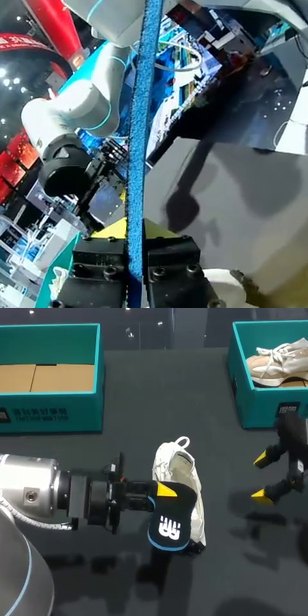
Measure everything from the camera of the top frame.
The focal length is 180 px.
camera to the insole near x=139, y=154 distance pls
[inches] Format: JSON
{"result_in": 2.9}
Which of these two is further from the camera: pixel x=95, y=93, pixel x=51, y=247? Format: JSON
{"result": "pixel x=51, y=247"}
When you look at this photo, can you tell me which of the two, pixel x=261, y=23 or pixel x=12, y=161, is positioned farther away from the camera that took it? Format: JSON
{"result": "pixel x=12, y=161"}
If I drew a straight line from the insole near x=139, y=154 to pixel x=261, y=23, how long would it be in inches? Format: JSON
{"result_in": 45.5}
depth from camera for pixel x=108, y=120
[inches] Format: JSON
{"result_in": 17.8}
